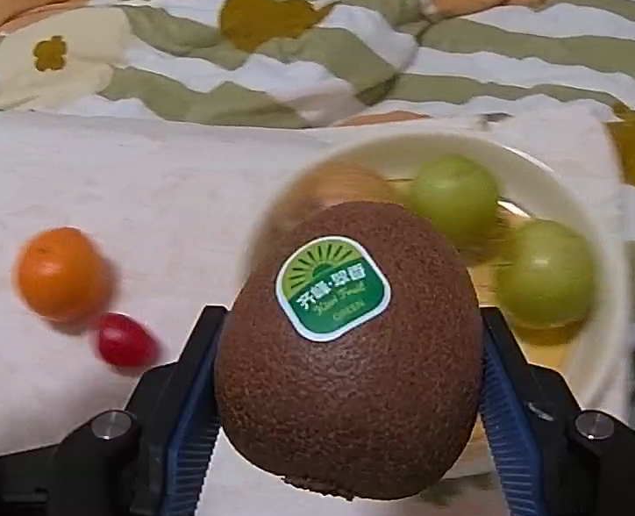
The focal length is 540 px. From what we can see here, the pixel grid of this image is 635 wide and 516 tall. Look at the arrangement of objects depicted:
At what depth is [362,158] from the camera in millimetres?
316

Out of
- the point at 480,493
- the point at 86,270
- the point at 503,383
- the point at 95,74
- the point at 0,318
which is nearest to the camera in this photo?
the point at 503,383

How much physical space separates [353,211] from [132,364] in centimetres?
21.3

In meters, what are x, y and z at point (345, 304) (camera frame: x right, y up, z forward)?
(0.005, -0.008, 0.090)

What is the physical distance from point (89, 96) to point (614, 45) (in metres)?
0.770

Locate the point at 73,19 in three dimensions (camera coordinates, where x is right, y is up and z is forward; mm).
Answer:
(-414, 380, 766)

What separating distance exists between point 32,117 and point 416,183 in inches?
14.32

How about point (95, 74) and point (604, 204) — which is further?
point (95, 74)

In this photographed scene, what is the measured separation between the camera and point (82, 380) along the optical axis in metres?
0.288

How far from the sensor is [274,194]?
299 millimetres

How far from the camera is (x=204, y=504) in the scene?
246mm

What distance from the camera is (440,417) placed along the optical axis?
89mm

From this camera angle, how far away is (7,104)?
0.744 meters

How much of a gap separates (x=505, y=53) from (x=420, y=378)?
705 millimetres

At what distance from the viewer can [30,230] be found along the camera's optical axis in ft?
1.160

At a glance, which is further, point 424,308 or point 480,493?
point 480,493

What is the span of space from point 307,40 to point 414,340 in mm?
597

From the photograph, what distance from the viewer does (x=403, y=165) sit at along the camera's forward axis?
1.052ft

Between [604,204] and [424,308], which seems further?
[604,204]

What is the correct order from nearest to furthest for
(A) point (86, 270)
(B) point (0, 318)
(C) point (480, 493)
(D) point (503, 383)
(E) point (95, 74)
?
1. (D) point (503, 383)
2. (C) point (480, 493)
3. (A) point (86, 270)
4. (B) point (0, 318)
5. (E) point (95, 74)

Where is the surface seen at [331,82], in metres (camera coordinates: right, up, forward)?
(0.016, 0.199, 0.594)

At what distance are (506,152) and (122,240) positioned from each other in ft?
0.810

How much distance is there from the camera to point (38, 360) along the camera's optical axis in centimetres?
29.7
